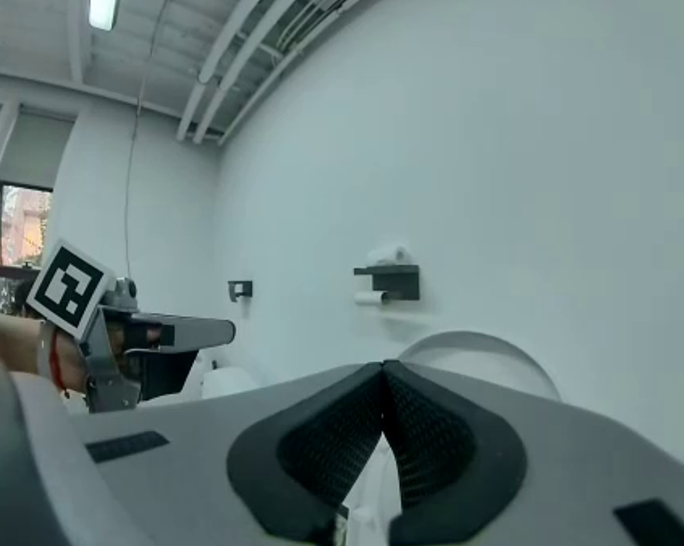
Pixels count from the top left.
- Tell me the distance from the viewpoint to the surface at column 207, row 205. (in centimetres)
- 223.7 centimetres
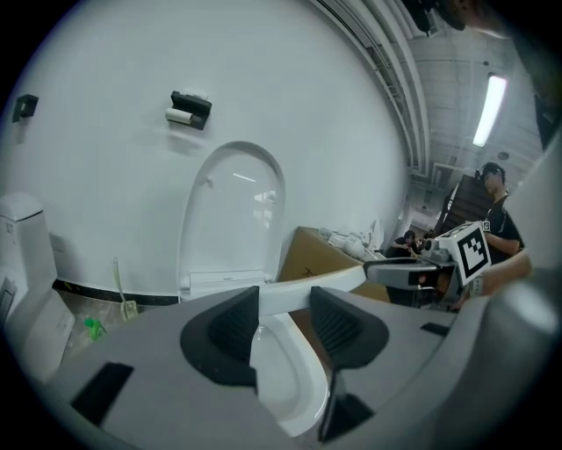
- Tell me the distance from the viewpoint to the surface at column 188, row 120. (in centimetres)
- 35.1 centimetres
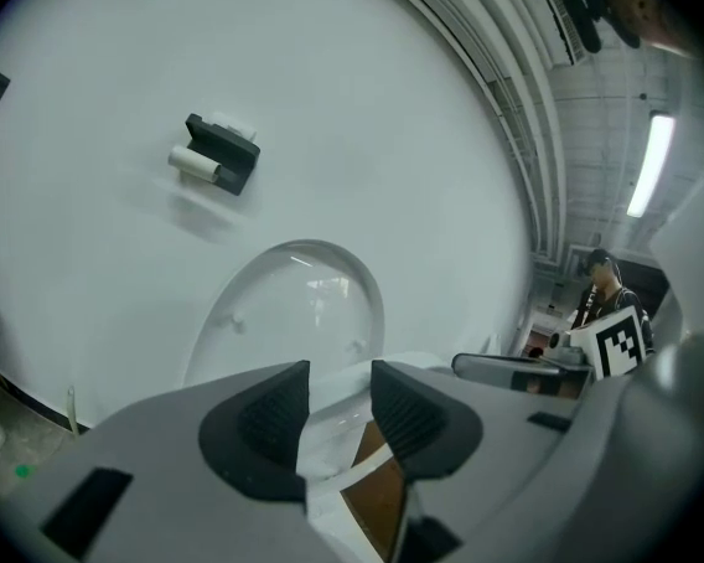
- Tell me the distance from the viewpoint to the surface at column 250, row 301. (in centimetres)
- 25.8 centimetres
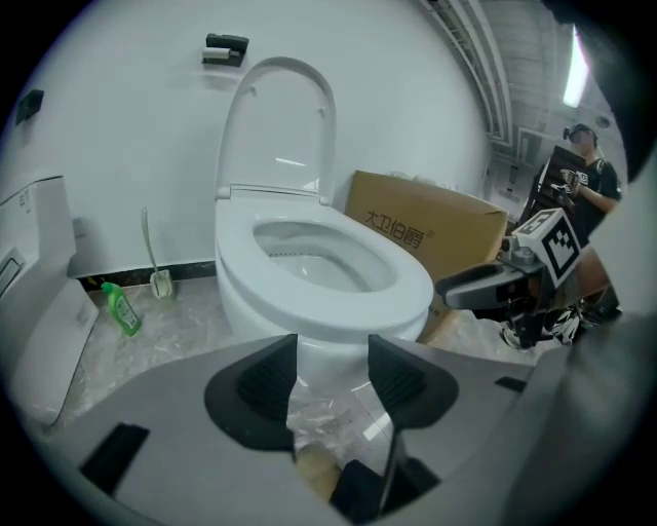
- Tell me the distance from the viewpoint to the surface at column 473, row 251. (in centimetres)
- 41.7 centimetres
